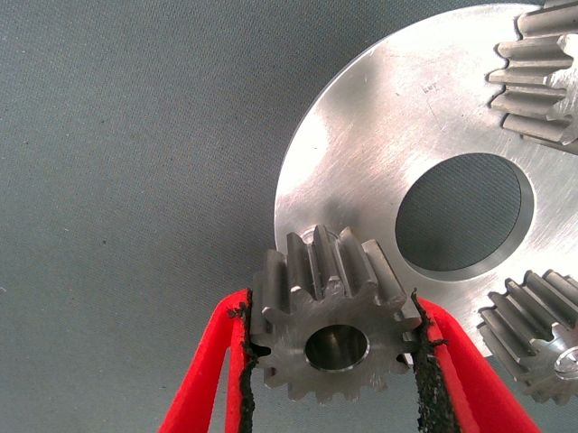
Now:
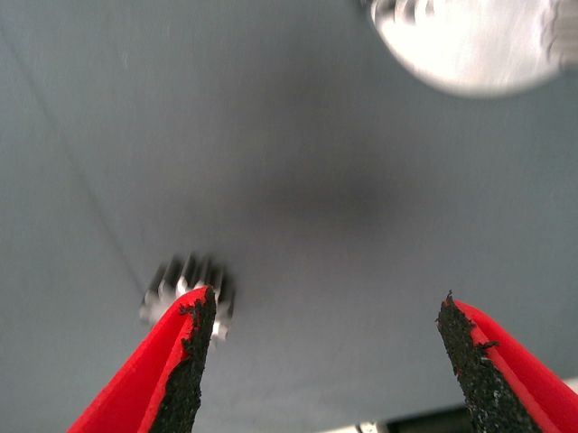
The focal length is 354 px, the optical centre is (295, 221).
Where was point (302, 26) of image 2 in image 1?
[191, 278]
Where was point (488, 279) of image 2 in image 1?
out of view
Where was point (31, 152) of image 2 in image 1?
out of view
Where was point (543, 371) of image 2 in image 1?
on the gripper
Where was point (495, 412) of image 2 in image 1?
on the gripper
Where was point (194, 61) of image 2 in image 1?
[68, 294]
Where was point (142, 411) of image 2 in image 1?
on the gripper
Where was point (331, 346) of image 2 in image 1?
out of view
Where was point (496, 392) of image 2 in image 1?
on the gripper
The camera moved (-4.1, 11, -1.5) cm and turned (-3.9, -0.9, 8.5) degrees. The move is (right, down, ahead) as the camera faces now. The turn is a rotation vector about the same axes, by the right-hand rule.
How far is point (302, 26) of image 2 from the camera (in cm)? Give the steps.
In image 1: (191, 278)
Lens distortion: small
Corrected for the turn = (191, 278) rotated by (3.9, 0.9, -8.5) degrees = (206, 267)
Disparity in y = 267 - 26 = 241 px
Pixels from centre = 267 - 221 = 46 px
Depth = (focal length * move down - pixels from centre * move ahead) / disparity = (354 * 11 - 46 * (-1.5)) / 241 = (3894 - (-69)) / 241 = 3963 / 241 = 16.4 cm
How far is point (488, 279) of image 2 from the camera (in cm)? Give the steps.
In image 1: out of view, so can't triangulate
Depth by eye: about 23.9 cm
